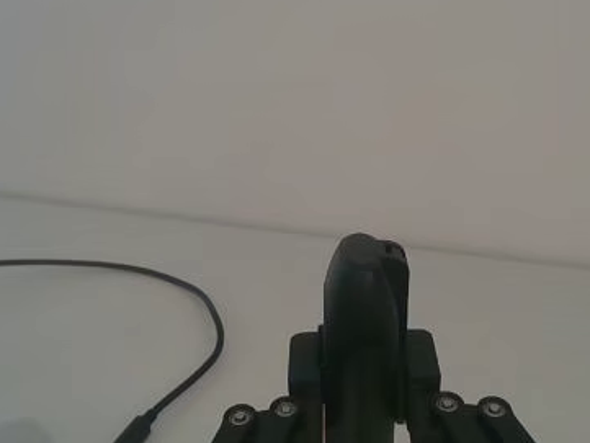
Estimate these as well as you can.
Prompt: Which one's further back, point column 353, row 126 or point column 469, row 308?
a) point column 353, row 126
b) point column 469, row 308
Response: a

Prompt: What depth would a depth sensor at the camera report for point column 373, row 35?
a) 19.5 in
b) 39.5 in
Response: a

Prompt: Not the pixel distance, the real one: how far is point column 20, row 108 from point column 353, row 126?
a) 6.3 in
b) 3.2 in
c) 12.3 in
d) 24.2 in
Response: c

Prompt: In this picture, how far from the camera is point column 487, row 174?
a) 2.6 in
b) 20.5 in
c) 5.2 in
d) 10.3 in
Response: b

